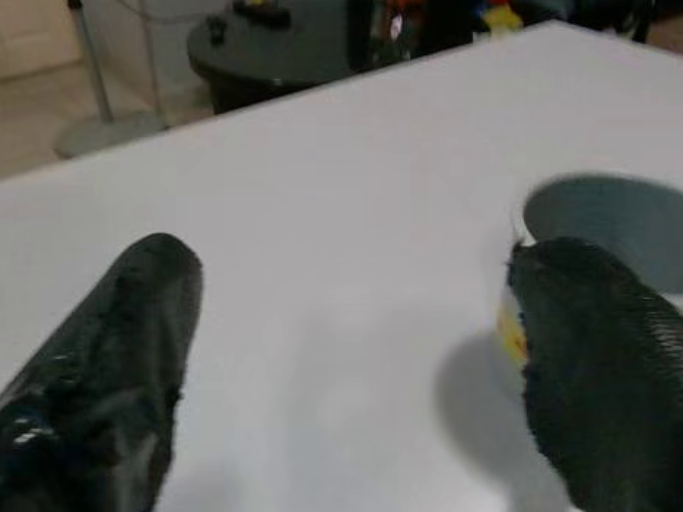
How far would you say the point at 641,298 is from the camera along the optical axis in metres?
0.075

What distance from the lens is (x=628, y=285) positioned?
79 millimetres

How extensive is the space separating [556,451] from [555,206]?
168 mm

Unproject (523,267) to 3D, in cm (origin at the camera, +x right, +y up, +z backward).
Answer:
(3.1, -0.2, -10.2)

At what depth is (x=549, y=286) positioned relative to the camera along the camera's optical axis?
90 mm

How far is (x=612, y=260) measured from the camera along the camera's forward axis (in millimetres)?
86

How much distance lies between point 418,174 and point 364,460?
212 mm

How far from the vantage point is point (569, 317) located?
0.082 metres

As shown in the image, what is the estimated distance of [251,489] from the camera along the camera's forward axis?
0.223 meters

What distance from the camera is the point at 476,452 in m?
0.233

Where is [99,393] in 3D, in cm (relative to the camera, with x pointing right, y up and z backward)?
(-2.6, -1.5, -6.5)

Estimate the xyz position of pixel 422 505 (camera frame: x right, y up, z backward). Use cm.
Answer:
(2.9, -8.9, -21.9)

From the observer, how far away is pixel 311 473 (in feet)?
0.747

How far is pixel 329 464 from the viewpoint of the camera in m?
0.230

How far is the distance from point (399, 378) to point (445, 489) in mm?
51

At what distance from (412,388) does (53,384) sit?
207mm
